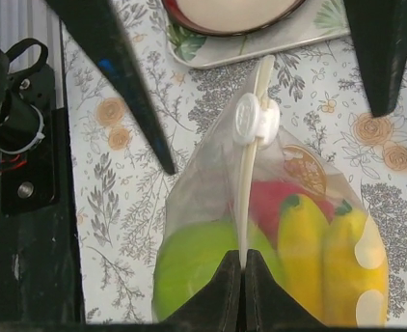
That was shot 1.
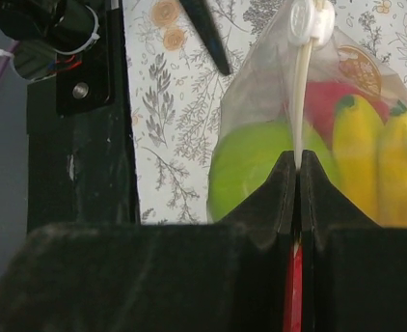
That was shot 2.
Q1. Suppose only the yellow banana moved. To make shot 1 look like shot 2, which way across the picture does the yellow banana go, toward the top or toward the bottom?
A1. Toward the top.

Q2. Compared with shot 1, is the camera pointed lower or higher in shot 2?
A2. Lower.

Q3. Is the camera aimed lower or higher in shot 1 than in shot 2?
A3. Higher.

